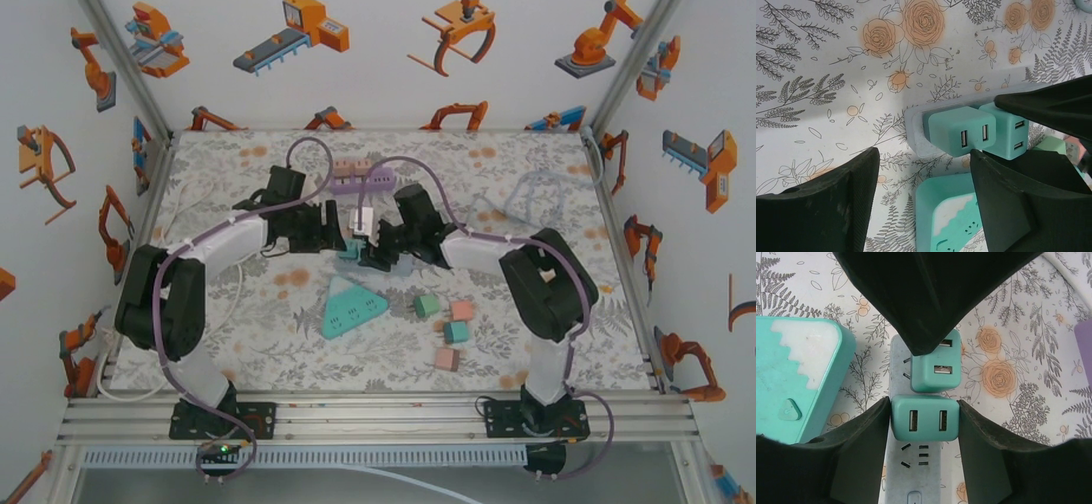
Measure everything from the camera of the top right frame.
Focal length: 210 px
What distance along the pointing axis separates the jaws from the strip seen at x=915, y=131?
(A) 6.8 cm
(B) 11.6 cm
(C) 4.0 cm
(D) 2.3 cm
C
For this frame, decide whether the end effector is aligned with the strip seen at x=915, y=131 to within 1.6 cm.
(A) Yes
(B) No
B
